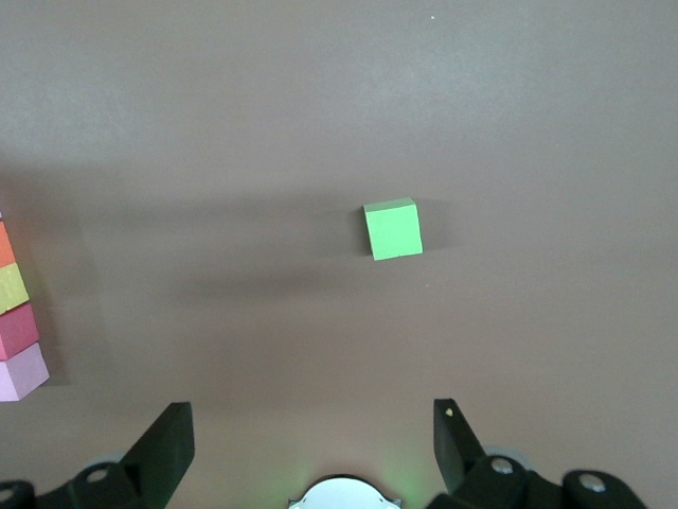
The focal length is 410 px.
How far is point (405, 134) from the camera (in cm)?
50.6
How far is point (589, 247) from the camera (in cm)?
53.5
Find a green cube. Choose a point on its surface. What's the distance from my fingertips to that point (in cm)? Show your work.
Where the fingertips would meet: pixel (314, 405), depth ≈ 16.4 cm
Green cube: pixel (393, 228), depth ≈ 48.3 cm
Ahead = object depth - fingertip depth = 48.3 - 16.4 = 31.9 cm
Right of the fingertips ≈ 7.2 cm
Down from the fingertips ≈ -9.2 cm
Straight-line distance = sqrt(ahead^2 + right^2 + down^2) = sqrt(31.9^2 + 7.2^2 + (-9.2)^2) = 34.0 cm
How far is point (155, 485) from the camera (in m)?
0.118
